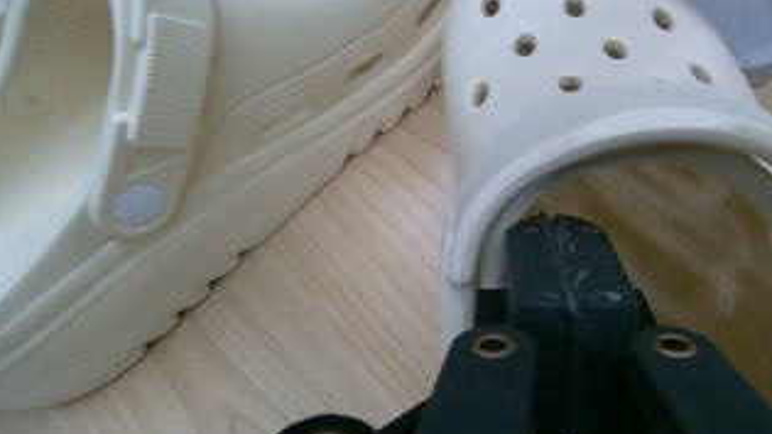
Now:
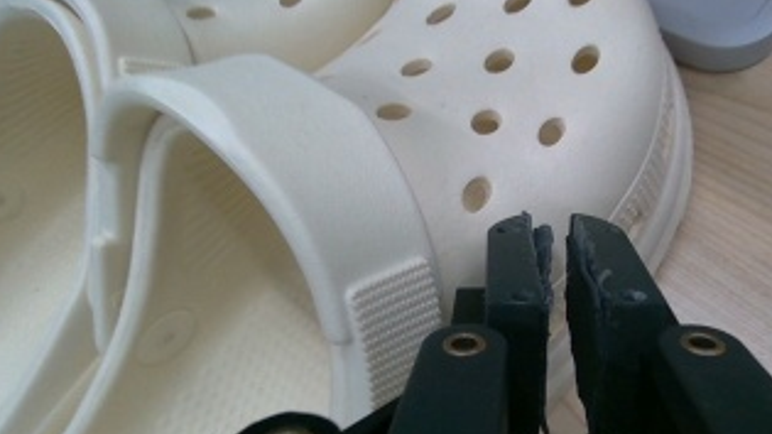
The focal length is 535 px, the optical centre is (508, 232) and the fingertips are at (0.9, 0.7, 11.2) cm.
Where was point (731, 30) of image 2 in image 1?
[742, 51]
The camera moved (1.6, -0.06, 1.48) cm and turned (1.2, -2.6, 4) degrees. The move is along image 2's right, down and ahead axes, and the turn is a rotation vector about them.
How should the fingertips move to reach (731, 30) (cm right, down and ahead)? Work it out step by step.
Same point in image 1: (742, 51)
Lens distortion: small
Corrected for the turn = (742, 51) rotated by (-1.2, 2.6, -4) degrees = (757, 43)
Disparity in x = 757 - 731 = 26 px
Pixels from centre = 757 - 508 = 249 px
Depth = (focal length * move right - pixels from centre * move ahead) / disparity = (535 * 1.6 - 249 * 1.48) / 26 = (856 - 368.52) / 26 = 487.48 / 26 = 18.7 cm
Right of the camera = (x - centre x) * depth / focal length = (731 - 508) * 18.7 / 535 = 7.8 cm
Down from the camera = (y - centre y) * depth / focal length = (30 - 232) * 18.7 / 535 = -7.1 cm
From the fingertips = (right, down, depth) - fingertips = (7.8, -7.1, 18.7) - (0.9, 0.7, 11.2) = (6.9, -7.8, 7.5) cm
Between the fingers? no
